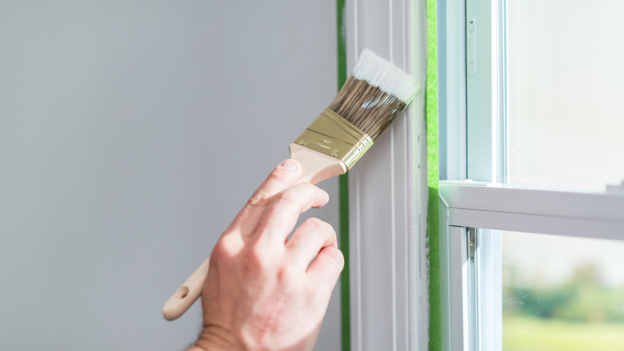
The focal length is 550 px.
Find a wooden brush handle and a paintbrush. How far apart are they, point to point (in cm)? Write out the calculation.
Wooden brush handle: pixel (198, 278), depth ≈ 38.6 cm
Paintbrush: pixel (333, 140), depth ≈ 42.4 cm
Offset across the image ≈ 13.7 cm
Depth offset = 42.4 - 38.6 = 3.8 cm
Straight-line distance = sqrt(offset across the image^2 + depth offset^2) = sqrt(13.7^2 + 3.8^2) = 14.2 cm
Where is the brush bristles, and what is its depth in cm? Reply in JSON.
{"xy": [374, 94], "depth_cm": 43.1}
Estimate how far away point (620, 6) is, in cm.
40.3
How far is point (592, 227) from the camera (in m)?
0.39
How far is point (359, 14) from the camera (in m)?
0.46
